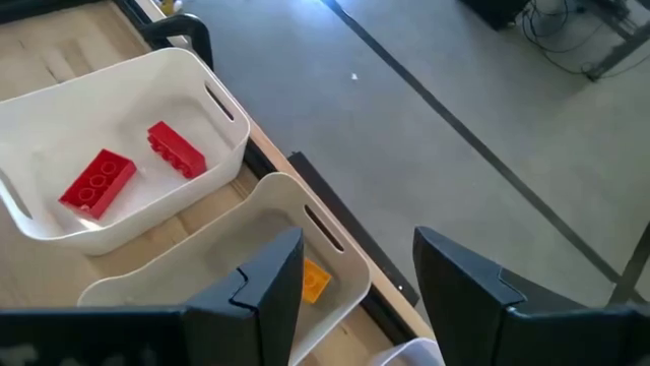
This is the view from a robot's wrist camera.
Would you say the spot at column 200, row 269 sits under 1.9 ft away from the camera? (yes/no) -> yes
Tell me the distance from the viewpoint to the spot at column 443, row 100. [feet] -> 6.0
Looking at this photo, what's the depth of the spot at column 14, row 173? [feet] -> 1.0
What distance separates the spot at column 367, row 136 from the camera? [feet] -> 5.2
